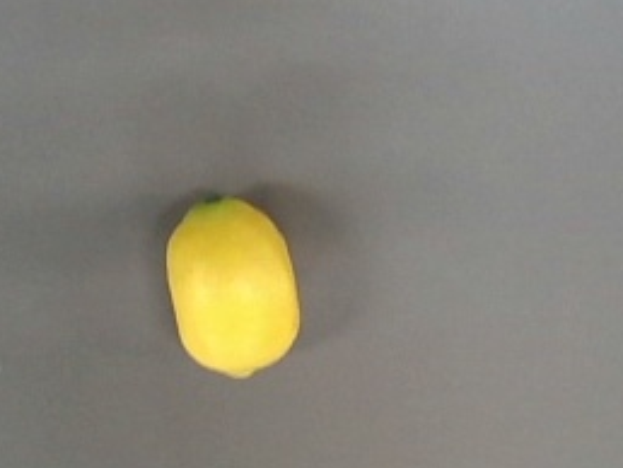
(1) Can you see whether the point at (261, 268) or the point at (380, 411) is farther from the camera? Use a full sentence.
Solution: In terms of distance to the camera, between the point at (261, 268) and the point at (380, 411) the larger belongs to the point at (380, 411).
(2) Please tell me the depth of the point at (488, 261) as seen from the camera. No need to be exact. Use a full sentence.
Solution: The camera sees the point at (488, 261) at a depth of 49 cm.
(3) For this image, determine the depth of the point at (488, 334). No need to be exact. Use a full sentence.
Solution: The point at (488, 334) lies at roughly 50 cm from the camera.
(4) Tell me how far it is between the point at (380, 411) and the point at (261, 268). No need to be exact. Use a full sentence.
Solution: In the real scene, the point at (380, 411) and the point at (261, 268) are separated by 13 cm, point to point.
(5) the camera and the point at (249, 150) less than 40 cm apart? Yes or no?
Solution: No.
